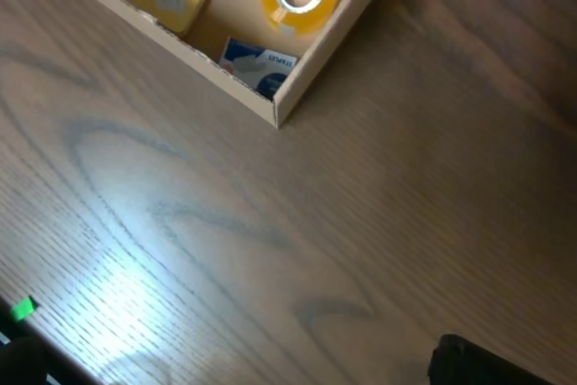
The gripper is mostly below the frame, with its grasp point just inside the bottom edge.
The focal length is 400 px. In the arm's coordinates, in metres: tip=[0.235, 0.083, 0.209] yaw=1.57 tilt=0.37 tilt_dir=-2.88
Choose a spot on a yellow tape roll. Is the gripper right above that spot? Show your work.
Yellow tape roll: pixel (289, 20)
Spot straight below the gripper: (261, 244)
Offset right in the image ≈ 0.019 m
Offset up in the image ≈ 0.161 m
Image right, in the arm's axes = (cos(yaw), sin(yaw)) = (cos(1.57), sin(1.57)) = (0.001, 1.000)
Image up, in the arm's axes = (-sin(yaw), cos(yaw)) = (-1.000, 0.001)
Move = offset right * image right + offset up * image up = 0.019 * (0.001, 1.000) + 0.161 * (-1.000, 0.001) = (-0.161, 0.019) m
Target = tip + move = (0.235, 0.083) + (-0.161, 0.019) = (0.074, 0.102) m
Distance to move = sqrt((-0.161)^2 + 0.019^2) = 0.162 m
Lined up (within 0.02 m)? 0.162 >= 0.02, so no
